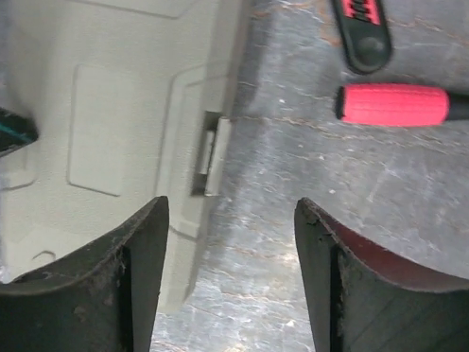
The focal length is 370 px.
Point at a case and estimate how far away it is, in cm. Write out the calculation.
Location: (124, 75)
Endpoints: (30, 115), (231, 124)
Size in pixels = sqrt((231 - 30)**2 + (124 - 115)**2) = 201 px
Actual size ~ 10.6 cm
Depth = focal length * actual size / size in pixels = 370 * 10.6 / 201 = 19.5 cm
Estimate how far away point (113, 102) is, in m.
0.186
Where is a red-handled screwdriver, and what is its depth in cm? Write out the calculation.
Location: (393, 105)
Endpoints: (437, 87), (437, 124)
Size in pixels = 124 - 87 = 37 px
Actual size ~ 1.9 cm
Depth = focal length * actual size / size in pixels = 370 * 1.9 / 37 = 19.0 cm
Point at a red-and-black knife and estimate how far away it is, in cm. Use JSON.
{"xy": [356, 6], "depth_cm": 18.9}
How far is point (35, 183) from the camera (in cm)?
20.3
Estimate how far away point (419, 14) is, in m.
0.200
